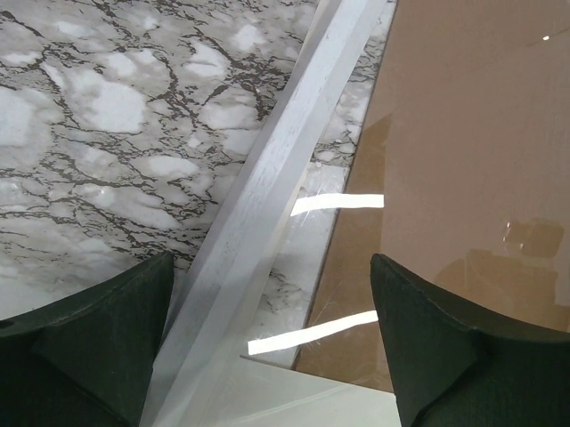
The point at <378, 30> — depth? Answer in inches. From the lens, the point at <378, 30> is about 7.7 inches away.
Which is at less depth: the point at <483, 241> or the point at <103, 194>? Weighing the point at <483, 241> against the point at <103, 194> for camera distance, the nearer is the point at <103, 194>.
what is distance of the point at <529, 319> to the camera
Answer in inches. Looking through the camera, the point at <529, 319> is about 9.8 inches away.
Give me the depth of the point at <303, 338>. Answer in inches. The distance from the camera to the point at <303, 338> is 7.1 inches.
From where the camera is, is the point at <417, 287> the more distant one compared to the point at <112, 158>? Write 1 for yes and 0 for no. 0
